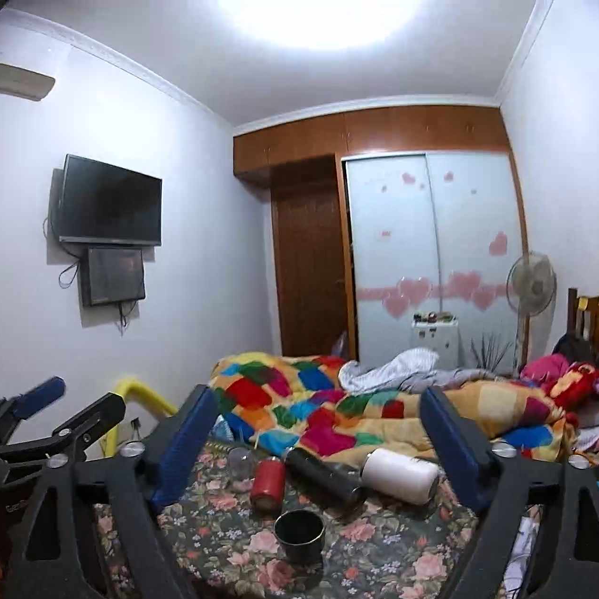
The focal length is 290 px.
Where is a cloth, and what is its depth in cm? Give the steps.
Pixel: (356, 379)
Endpoints: (339, 381), (436, 362)
Size in the image = sqrt((436 - 339)^2 + (381 - 362)^2) = 99 px
True size: about 43.4 cm
Depth = focal length * true size / size in the image = 290 * 43.4 / 99 = 127.1 cm
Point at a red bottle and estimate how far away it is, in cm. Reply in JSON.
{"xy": [267, 494], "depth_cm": 43.8}
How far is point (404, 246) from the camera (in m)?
2.19
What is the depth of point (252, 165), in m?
2.43
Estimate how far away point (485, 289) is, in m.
2.02
